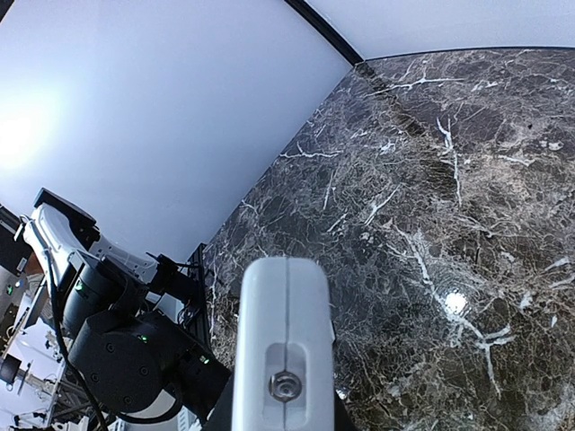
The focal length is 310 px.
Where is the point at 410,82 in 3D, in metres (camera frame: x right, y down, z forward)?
(0.246, -0.252, 0.506)

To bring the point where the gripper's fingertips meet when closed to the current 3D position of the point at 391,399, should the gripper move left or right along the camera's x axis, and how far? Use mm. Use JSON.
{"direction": "right", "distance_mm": 100}

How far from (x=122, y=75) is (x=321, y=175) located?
1.915 feet

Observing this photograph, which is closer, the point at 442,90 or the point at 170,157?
the point at 442,90

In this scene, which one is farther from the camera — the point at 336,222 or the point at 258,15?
the point at 258,15

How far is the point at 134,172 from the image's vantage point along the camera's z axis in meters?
0.78

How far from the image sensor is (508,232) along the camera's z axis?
230 mm

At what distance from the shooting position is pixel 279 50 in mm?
766

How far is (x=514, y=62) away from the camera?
1.016 ft

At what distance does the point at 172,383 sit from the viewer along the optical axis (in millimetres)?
217

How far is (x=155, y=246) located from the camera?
34.28 inches

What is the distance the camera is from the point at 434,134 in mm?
382

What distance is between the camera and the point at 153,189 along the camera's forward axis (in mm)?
812

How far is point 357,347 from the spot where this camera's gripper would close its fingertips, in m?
0.23

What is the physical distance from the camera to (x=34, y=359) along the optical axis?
261.7cm

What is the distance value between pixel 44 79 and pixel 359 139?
2.727 feet

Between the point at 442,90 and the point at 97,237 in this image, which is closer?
the point at 442,90

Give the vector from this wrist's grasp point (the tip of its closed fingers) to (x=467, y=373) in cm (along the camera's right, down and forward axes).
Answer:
(15.0, 7.4, 9.8)

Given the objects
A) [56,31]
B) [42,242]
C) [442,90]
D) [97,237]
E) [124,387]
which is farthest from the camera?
[56,31]

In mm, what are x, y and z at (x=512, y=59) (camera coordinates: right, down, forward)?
(336, -225, 314)

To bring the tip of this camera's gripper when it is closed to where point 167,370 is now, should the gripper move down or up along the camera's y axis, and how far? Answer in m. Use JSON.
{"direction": "down", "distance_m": 0.060}

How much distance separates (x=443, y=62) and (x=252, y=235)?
51.9 centimetres

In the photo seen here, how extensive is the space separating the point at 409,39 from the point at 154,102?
64.3 centimetres

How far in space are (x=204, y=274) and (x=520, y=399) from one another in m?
0.71

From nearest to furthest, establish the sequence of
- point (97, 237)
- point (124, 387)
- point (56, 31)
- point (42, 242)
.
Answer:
1. point (124, 387)
2. point (42, 242)
3. point (97, 237)
4. point (56, 31)

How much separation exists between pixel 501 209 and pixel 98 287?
383 millimetres

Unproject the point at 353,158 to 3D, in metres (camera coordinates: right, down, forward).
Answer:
(0.129, -0.100, 0.517)
